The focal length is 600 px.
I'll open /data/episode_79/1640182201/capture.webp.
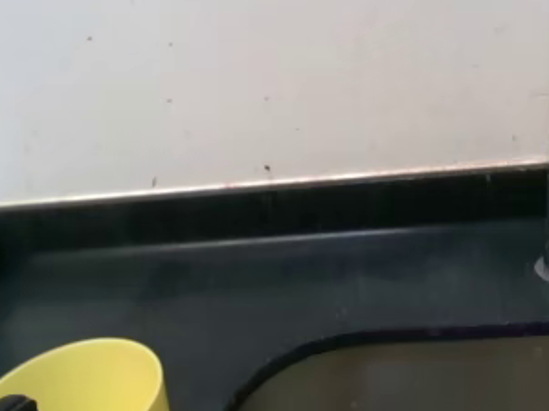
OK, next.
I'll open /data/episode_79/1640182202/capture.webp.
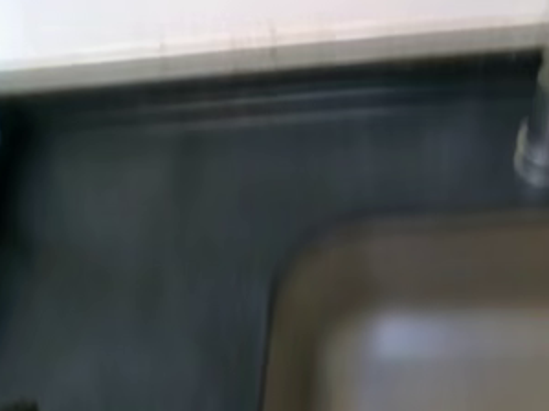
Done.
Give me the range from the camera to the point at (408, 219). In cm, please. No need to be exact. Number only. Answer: 47
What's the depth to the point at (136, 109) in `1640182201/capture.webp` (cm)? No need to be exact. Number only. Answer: 52
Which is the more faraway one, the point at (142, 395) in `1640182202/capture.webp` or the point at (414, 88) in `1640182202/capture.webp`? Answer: point at (414, 88) in `1640182202/capture.webp`
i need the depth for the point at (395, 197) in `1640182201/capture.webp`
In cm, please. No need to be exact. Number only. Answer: 50
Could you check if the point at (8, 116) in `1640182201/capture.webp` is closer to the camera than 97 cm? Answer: Yes.
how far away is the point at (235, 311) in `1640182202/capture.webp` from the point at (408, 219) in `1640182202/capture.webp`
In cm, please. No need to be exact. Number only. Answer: 15
